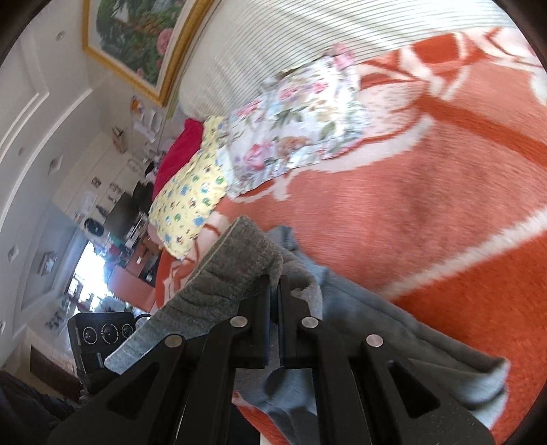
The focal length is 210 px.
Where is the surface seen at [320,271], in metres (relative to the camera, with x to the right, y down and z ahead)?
(0.056, 0.053, 0.236)

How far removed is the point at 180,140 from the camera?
2.734ft

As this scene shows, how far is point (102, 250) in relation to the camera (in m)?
2.122

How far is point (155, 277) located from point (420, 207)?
2559mm

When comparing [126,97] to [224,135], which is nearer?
[224,135]

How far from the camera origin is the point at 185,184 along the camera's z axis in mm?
644

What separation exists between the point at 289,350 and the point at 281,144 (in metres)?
0.437

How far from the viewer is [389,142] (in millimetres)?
269

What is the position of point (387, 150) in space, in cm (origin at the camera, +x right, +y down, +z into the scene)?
(17.4, -11.3, 26.6)

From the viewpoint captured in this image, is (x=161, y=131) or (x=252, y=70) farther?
(x=161, y=131)

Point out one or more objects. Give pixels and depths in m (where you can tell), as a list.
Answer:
- striped headboard (274, 41)
- pants (236, 270): 0.119 m
- orange bed cover (427, 212): 0.177 m
- floral pillow (301, 120): 0.386 m
- yellow patterned pillow (191, 199): 0.619 m

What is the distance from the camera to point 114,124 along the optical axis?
1.690 meters

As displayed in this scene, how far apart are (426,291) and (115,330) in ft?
0.995

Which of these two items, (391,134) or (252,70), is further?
(252,70)

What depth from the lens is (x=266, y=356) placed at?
6.7 centimetres

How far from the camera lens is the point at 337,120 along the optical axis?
355 millimetres

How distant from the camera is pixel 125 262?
2011mm

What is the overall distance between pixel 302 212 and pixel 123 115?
2108mm
